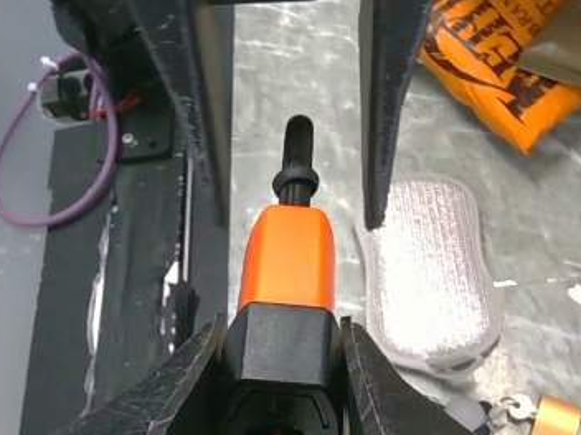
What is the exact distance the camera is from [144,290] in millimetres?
513

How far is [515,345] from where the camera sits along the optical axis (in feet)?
1.433

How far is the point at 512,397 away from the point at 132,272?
30.2cm

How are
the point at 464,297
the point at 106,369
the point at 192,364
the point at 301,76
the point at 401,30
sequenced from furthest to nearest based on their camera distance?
the point at 301,76, the point at 106,369, the point at 464,297, the point at 401,30, the point at 192,364

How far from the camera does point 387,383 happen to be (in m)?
0.103

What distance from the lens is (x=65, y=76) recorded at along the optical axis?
24.49 inches

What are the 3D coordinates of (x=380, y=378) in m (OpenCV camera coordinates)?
(0.015, 0.027, 0.105)

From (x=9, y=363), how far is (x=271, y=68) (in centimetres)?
33.8

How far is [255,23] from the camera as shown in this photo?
2.099ft

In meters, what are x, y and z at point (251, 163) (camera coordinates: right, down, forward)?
(-0.033, -0.045, 0.558)

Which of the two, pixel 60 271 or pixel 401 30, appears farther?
pixel 60 271

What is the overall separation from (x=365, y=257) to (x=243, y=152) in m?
0.156

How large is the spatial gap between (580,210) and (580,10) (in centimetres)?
14.9

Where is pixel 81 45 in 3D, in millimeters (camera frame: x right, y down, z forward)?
(-169, -139, 539)

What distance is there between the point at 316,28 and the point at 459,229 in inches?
10.13

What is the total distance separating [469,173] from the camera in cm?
51.1

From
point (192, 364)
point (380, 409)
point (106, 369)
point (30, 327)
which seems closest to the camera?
point (380, 409)

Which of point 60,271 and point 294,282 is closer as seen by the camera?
point 294,282

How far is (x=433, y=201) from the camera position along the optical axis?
0.486 m

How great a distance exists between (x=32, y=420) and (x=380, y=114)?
1.332ft

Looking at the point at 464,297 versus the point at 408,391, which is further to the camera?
the point at 464,297

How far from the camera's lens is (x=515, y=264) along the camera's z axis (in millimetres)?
466

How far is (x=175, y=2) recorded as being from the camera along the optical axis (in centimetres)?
16.3
